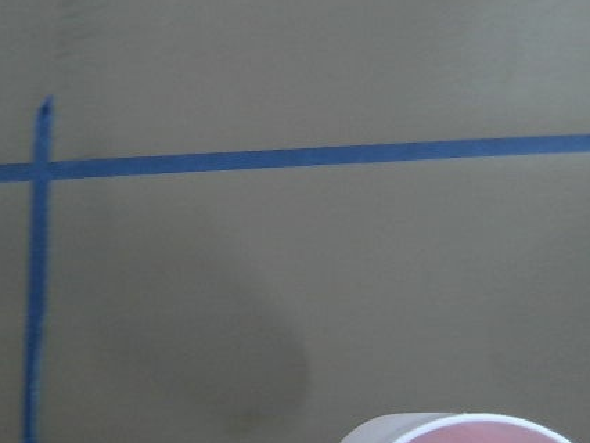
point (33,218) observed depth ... 33 cm.
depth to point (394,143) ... 35 cm.
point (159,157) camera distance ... 34 cm.
